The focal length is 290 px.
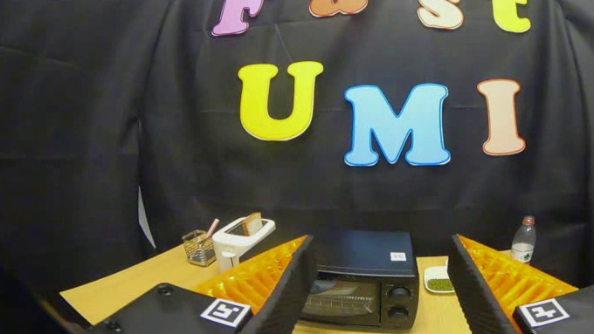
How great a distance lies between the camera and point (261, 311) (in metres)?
0.090

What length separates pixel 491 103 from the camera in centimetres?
79.2

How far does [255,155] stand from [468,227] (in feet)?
2.642

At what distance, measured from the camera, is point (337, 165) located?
954 mm

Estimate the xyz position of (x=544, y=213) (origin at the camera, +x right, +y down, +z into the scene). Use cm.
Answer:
(83.7, 23.0, 72.0)

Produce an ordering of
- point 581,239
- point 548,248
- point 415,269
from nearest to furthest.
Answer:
point 415,269
point 581,239
point 548,248

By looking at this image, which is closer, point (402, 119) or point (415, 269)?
point (415, 269)

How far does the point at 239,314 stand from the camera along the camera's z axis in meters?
0.082

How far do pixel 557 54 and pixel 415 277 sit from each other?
41.83 inches

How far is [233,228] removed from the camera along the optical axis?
76.9cm

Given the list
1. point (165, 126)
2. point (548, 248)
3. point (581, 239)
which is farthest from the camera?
point (165, 126)

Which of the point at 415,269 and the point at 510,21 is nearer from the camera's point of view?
the point at 415,269

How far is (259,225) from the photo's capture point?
0.788 m

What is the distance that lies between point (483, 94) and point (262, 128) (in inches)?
31.55

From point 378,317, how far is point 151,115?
1210 mm

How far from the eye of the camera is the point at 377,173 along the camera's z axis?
0.918 meters

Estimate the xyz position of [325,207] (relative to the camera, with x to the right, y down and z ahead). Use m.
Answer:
(0.091, 0.157, 0.972)

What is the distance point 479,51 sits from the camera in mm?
793

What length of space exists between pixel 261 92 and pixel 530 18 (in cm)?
114.1

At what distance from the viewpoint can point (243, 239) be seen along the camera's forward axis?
2.284 feet

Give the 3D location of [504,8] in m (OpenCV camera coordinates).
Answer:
(0.778, -0.728, 0.741)

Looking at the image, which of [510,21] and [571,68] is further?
[510,21]

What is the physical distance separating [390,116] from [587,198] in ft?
2.566
